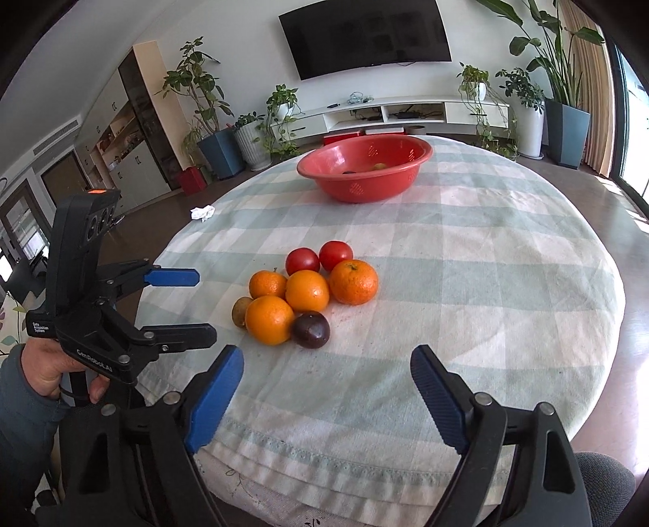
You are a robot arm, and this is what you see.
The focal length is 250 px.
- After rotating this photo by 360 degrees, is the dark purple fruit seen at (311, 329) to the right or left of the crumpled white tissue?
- Right.
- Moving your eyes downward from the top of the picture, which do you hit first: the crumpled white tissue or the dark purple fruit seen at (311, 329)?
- The crumpled white tissue.
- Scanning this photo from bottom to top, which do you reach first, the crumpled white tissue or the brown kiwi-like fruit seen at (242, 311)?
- The brown kiwi-like fruit.
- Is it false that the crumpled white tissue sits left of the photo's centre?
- No.
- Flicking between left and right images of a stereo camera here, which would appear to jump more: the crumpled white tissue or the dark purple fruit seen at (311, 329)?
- The dark purple fruit.
